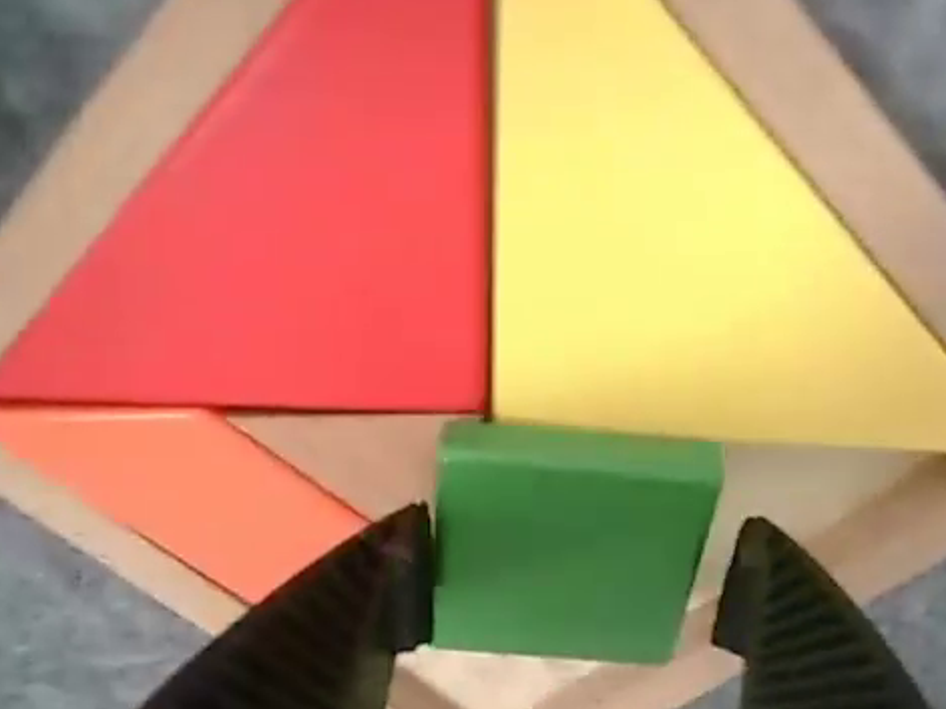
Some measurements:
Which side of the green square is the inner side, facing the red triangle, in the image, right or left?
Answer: left
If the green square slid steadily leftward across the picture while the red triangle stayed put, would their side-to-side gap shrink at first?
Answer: yes
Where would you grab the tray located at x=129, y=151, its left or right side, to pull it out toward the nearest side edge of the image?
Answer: left
